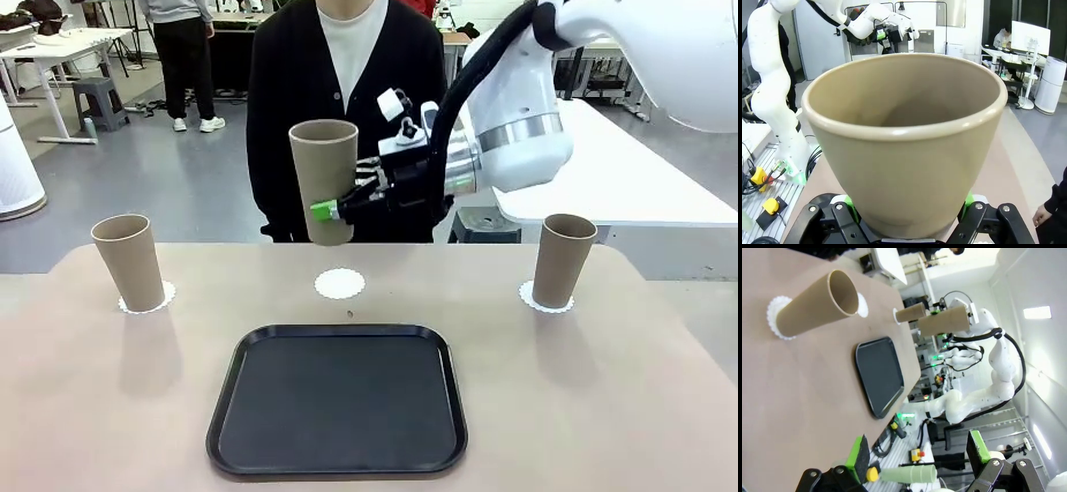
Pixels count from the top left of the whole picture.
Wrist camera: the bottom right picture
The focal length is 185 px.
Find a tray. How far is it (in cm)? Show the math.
Position in the image: (879, 375)
Edge pixels: (870, 341), (890, 408)
Apparent size = √((890 − 870)² + (408 − 341)²) = 70 px
Physical size ≈ 26.1 cm
Distance from the camera = focal length × physical size / apparent size = 185 × 26.1 / 70 = 69.0 cm
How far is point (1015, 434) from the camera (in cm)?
400.8
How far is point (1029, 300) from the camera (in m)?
2.77
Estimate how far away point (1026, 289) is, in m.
2.77
